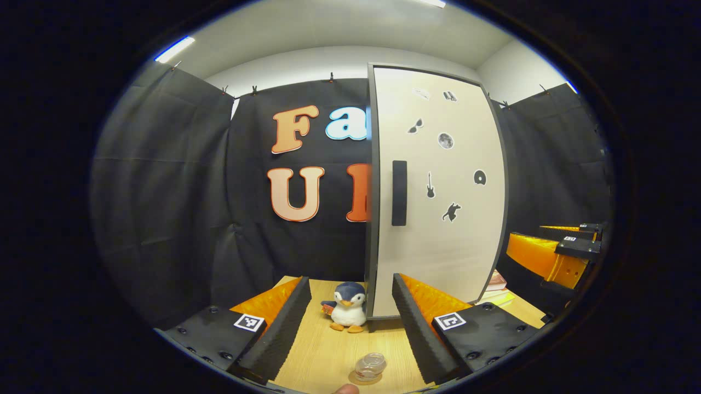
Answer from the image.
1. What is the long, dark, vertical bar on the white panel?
A door handle
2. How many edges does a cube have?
12 edges
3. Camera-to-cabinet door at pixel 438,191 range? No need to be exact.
~35 cm
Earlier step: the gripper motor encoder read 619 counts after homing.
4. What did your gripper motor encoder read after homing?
619 counts
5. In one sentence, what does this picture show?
A fisheye view past two gripper fingers shows a wooden tabletop with a plush penguin beside a white cabinet-like door, in front of black curtains.
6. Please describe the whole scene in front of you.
Two dark gripper fingers with orange parts reach over a light wooden table, where a soft toy and a small clear object sit. A white door with black and grey stickers stands on the right, and large colourful letters hang on black fabric behind it. Another orange and black device is visible at the far right.
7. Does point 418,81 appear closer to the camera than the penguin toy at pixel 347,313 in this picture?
yep
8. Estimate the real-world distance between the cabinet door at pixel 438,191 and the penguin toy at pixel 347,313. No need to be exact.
~49 cm
